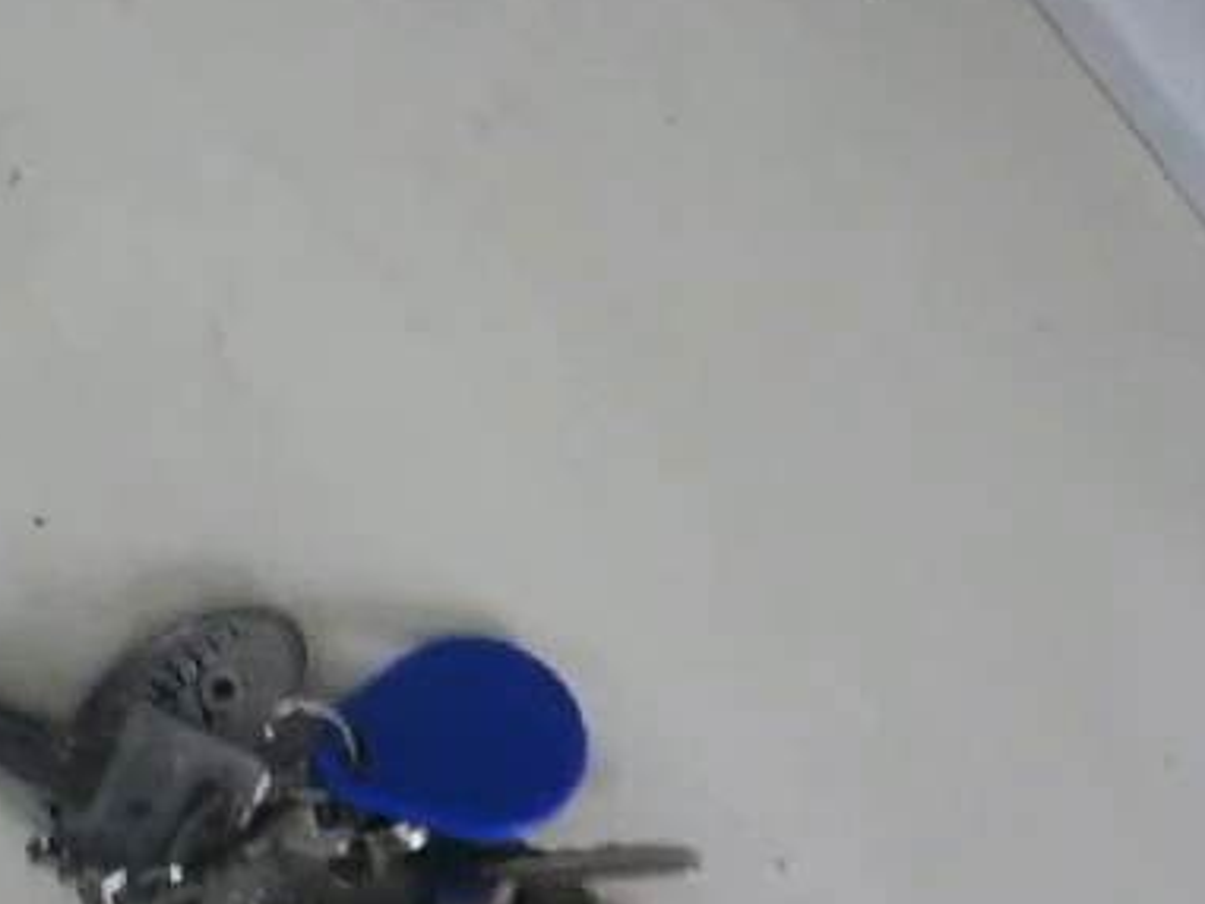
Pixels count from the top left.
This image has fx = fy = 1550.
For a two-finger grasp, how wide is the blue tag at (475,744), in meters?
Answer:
0.035m.
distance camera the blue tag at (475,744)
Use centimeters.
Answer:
21.7cm.
